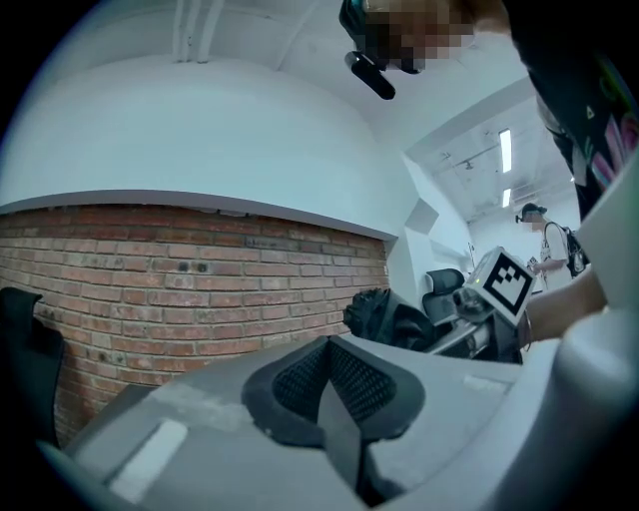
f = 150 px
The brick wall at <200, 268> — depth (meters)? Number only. 0.456
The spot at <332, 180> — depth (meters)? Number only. 0.711
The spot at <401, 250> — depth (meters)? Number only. 0.898
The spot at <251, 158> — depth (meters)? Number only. 0.506
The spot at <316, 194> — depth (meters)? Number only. 0.632
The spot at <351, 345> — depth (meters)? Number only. 0.088
